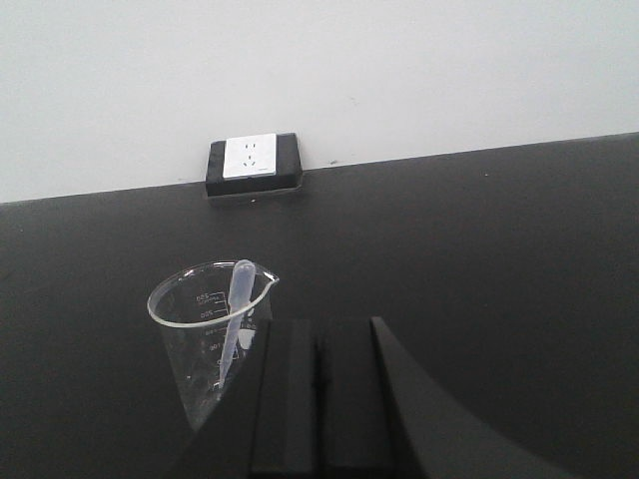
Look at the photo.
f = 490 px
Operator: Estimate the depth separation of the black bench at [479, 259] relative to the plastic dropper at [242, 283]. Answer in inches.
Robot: 6.9
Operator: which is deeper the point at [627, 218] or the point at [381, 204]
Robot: point at [381, 204]
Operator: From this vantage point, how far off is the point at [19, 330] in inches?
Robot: 18.9
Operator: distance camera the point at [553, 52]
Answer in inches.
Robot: 29.0
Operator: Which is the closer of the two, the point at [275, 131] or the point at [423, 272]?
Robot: point at [423, 272]
